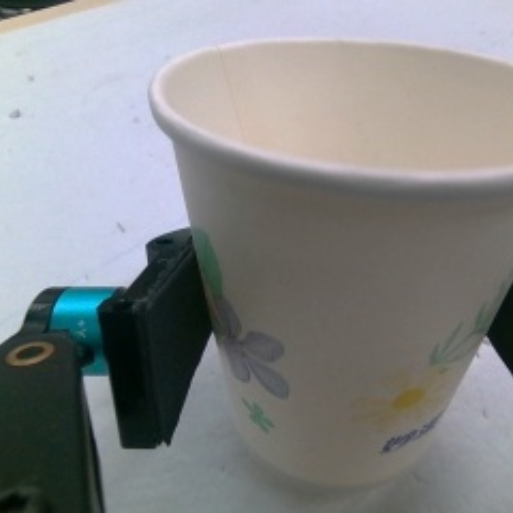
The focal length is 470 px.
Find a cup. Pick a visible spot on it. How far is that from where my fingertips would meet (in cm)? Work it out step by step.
Where the fingertips would meet: at (345, 286), depth ~ 11.4 cm
Cup: at (379, 154), depth ~ 10.0 cm
Forward = object depth - fingertip depth = 10.0 - 11.4 = -1.4 cm
Right of the fingertips ~ 0.6 cm
Down from the fingertips ~ -2.9 cm
Distance = sqrt(forward**2 + right**2 + down**2) = sqrt((-1.4)**2 + 0.6**2 + (-2.9)**2) = 3.3 cm
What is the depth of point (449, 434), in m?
0.123
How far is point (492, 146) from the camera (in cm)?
8.5
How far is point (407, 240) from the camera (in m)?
0.054
